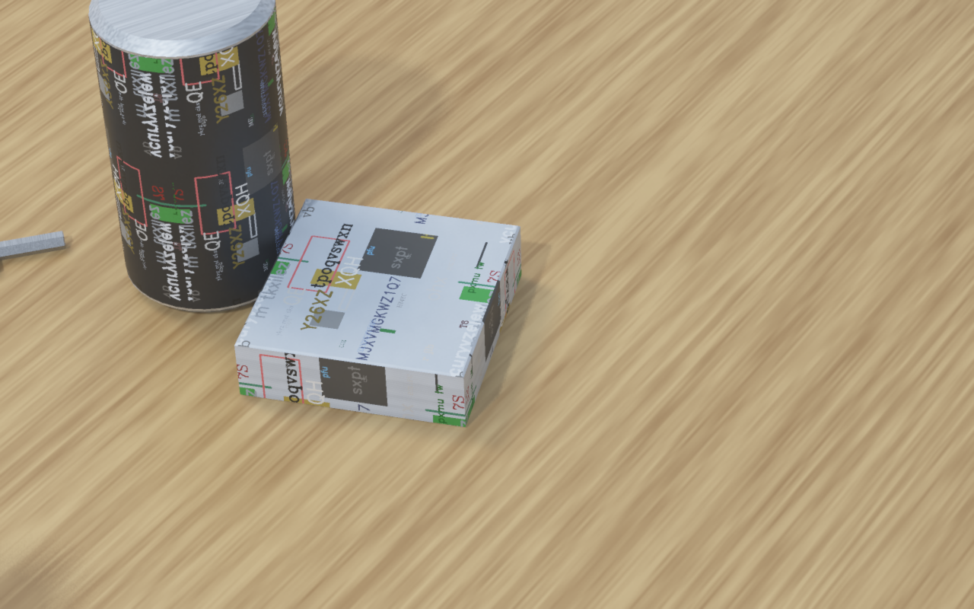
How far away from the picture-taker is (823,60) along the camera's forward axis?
107.6 cm

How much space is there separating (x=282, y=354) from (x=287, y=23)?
0.249 metres

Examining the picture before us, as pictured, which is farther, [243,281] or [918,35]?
[918,35]

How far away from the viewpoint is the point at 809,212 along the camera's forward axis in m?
0.996

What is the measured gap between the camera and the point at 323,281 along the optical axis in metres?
0.931

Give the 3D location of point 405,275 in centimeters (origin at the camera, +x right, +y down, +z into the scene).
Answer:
(-3.0, -1.0, 93.2)

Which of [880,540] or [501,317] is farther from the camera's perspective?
[501,317]

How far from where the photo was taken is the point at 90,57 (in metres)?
1.092

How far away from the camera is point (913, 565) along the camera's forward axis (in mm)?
847

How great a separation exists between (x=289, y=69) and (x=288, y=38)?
24 millimetres

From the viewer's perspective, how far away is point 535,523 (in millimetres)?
867

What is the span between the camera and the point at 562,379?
3.029 feet

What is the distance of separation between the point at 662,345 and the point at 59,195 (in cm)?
25.5

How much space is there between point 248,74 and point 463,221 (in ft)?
0.354

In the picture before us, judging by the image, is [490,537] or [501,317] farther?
[501,317]

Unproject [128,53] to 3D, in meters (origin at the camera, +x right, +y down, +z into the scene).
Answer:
(-0.124, -0.087, 0.883)

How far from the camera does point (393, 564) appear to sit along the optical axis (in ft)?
2.800

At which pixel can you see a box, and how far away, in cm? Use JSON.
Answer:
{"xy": [380, 312], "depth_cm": 91.6}
